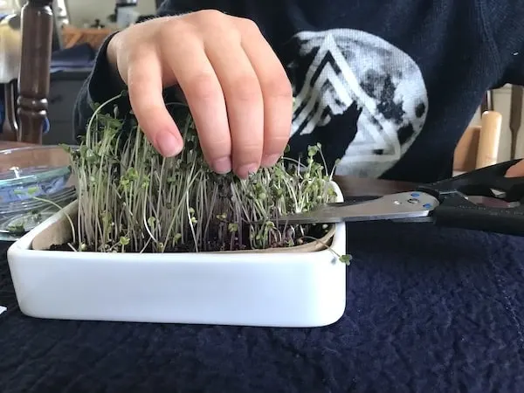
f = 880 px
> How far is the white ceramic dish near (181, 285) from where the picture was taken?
~37.5 cm.
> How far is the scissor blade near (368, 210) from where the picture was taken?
~41.1 cm.
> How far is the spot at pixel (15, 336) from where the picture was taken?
~38.1 cm.
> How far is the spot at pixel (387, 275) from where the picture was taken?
~42.5 cm.
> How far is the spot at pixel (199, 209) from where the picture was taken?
~41.5 cm.
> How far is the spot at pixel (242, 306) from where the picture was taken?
~37.7 cm.
